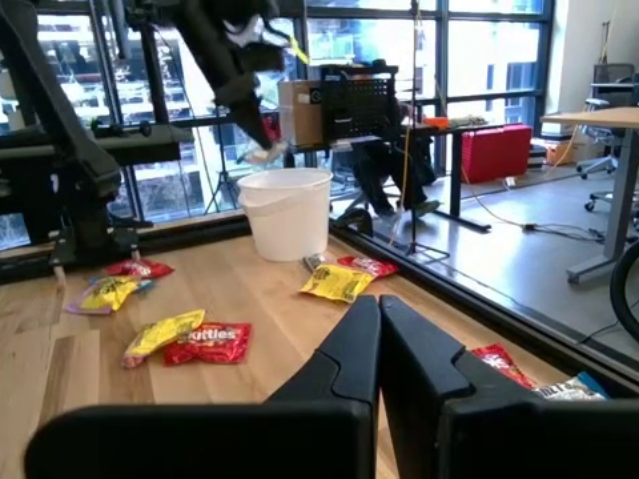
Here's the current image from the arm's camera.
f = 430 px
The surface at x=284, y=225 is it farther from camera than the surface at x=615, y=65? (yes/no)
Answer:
no
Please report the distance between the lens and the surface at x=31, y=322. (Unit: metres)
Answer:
0.53 meters
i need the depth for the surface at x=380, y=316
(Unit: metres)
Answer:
0.09 meters
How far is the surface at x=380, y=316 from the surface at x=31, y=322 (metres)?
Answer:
0.57 meters
